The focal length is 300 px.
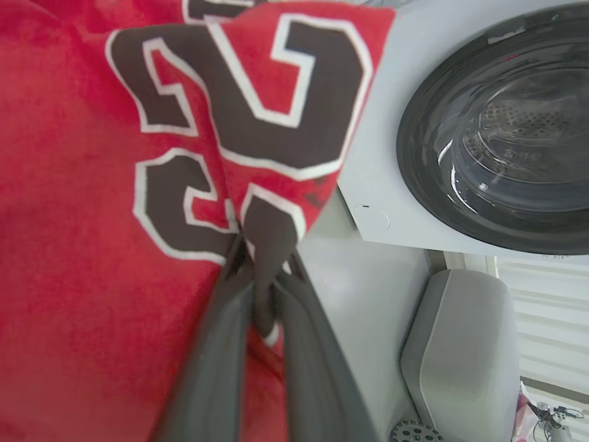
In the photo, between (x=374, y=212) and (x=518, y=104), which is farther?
(x=374, y=212)

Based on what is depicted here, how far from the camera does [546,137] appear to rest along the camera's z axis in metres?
0.506

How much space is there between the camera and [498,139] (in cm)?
54.1

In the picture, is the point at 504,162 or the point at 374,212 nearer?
the point at 504,162

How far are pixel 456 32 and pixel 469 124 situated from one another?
0.506 ft

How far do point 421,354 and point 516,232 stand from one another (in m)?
0.632

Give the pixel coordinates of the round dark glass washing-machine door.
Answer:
[531, 141]

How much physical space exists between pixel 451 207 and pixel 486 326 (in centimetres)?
64.8

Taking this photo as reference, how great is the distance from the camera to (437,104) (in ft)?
1.717

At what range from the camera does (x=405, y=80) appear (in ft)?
1.715

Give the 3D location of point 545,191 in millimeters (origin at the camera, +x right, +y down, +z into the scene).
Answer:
(436, -52, 560)

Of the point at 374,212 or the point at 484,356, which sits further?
the point at 484,356

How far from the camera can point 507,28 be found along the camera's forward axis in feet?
1.368

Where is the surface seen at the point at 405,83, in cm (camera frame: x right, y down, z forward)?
(18.6, -23.4, 52.7)

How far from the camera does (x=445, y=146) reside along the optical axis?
0.574 meters

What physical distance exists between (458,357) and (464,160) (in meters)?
0.724

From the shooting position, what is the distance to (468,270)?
121.5cm

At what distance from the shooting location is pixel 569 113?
1.533ft
